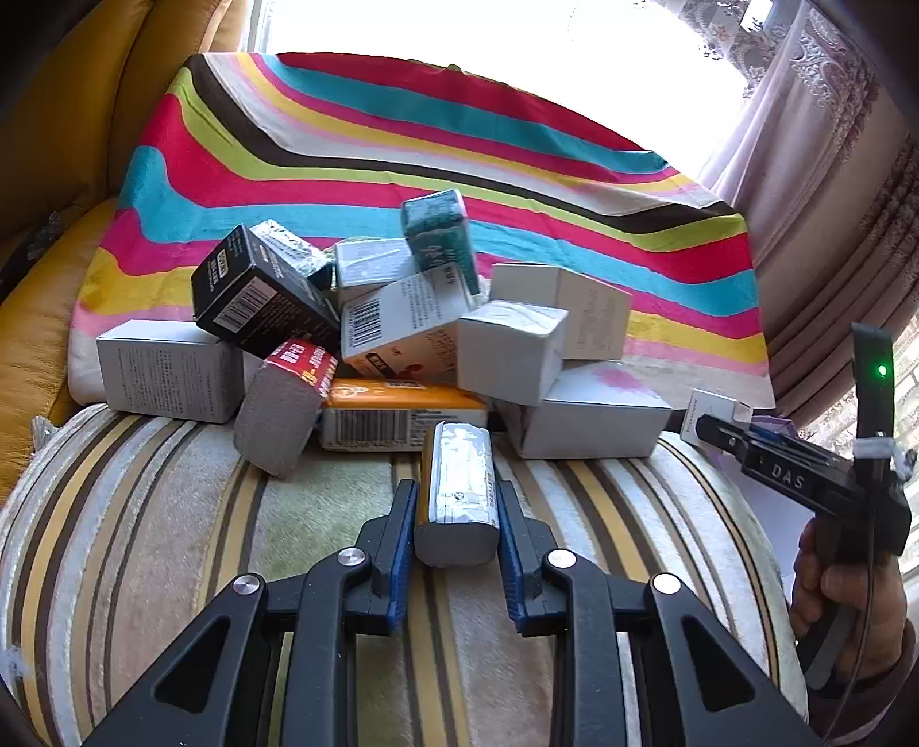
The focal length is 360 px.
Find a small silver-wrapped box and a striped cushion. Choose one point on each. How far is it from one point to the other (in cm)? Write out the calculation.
Small silver-wrapped box: at (459, 477), depth ~ 10.7 cm
Striped cushion: at (172, 517), depth ~ 9.3 cm
Offset in the image plane ~ 10.6 cm
Depth offset = 10.7 - 9.3 = 1.4 cm
Distance = sqrt(offset in the image plane**2 + depth offset**2) = sqrt(10.6**2 + 1.4**2) = 10.7 cm
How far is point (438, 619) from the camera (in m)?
0.095
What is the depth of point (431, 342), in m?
0.170
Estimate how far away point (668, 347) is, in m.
0.330
